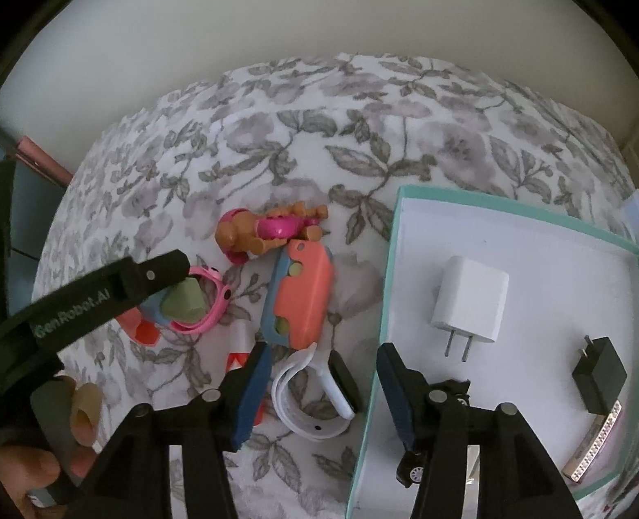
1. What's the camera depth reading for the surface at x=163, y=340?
0.190 metres
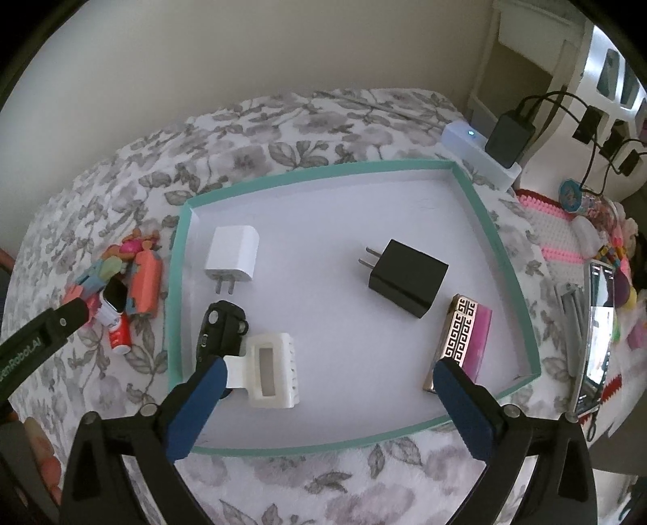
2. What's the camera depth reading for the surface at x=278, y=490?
0.146 metres
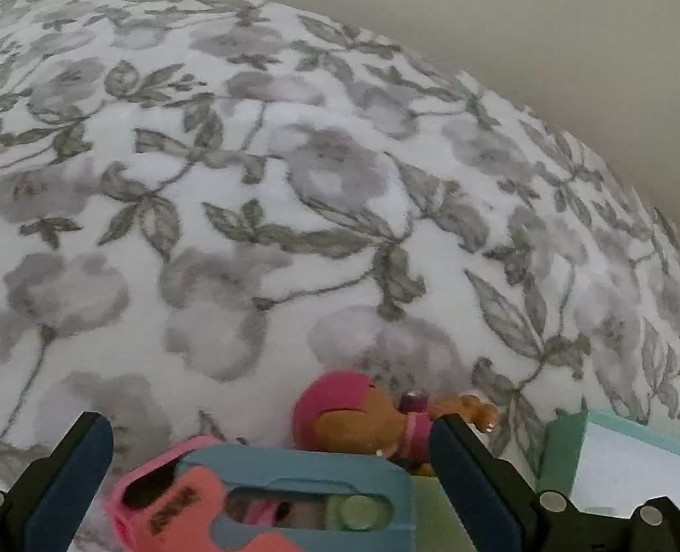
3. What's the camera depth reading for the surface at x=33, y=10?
0.277 metres
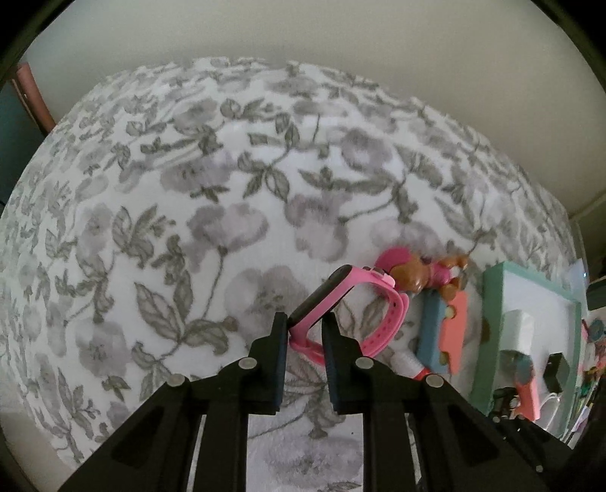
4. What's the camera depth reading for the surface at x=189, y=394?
0.060 metres
